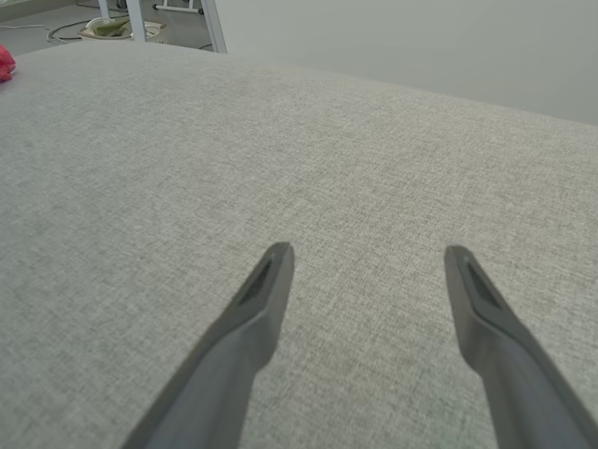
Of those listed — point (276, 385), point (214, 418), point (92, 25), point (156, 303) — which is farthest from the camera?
point (92, 25)

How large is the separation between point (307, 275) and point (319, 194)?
0.051 m

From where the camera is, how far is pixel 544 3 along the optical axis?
36.6 centimetres

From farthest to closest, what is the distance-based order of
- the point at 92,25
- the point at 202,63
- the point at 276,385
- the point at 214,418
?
the point at 92,25 → the point at 202,63 → the point at 276,385 → the point at 214,418

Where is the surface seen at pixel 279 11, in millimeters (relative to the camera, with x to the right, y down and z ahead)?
(-32, -350, 624)

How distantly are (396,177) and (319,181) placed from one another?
3.9cm

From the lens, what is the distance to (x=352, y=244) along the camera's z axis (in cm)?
15.4

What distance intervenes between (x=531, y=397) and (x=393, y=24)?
1.773ft

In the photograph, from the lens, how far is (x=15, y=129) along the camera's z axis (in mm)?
285

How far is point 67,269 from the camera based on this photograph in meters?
0.168

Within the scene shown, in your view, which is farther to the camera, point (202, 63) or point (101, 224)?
point (202, 63)

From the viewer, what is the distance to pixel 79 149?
0.248 m

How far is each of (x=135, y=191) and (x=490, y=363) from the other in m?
0.185

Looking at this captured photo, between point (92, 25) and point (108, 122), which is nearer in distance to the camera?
point (108, 122)

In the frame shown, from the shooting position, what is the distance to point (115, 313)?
0.481ft

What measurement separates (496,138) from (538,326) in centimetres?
13.4

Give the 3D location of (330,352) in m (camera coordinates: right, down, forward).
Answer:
(0.010, 0.041, 0.120)

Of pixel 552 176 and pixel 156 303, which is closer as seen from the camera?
pixel 156 303

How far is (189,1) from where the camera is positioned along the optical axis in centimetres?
226.9

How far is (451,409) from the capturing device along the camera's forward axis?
0.102m

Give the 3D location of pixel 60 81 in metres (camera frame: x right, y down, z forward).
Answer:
(-0.210, -0.128, 0.361)

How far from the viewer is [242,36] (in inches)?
28.26

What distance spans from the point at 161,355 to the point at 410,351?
0.081m
